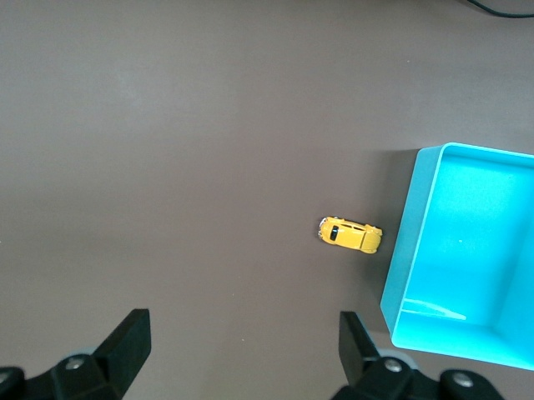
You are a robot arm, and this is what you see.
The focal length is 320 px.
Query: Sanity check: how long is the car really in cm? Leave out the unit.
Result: 10.8
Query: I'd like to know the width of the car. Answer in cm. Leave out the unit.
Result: 4.5
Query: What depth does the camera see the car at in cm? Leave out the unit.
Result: 54.2
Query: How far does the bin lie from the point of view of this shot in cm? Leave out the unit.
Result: 57.4
